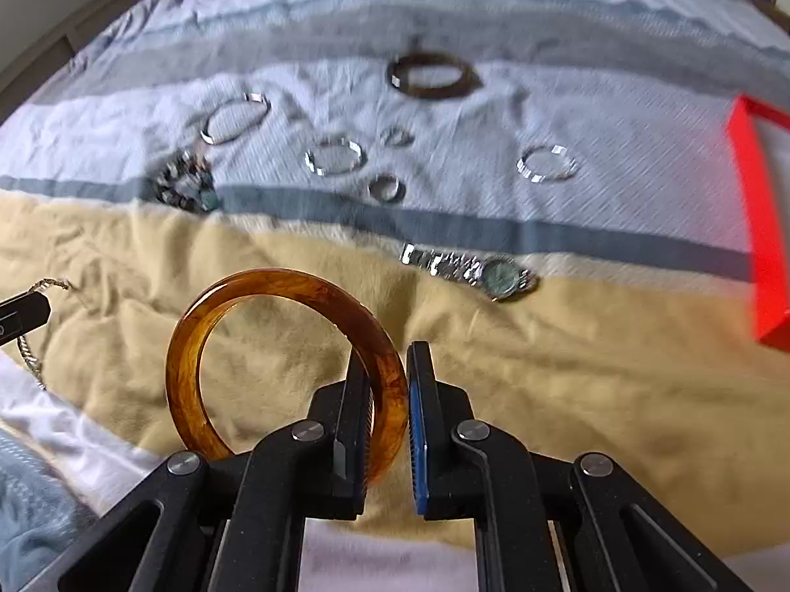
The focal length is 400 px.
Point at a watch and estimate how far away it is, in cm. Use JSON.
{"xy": [501, 277], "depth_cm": 20.5}
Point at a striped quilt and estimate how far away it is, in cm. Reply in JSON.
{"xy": [599, 34], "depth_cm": 35.4}
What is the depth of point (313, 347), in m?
0.19
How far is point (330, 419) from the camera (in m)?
0.08
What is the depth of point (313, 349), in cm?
18.9
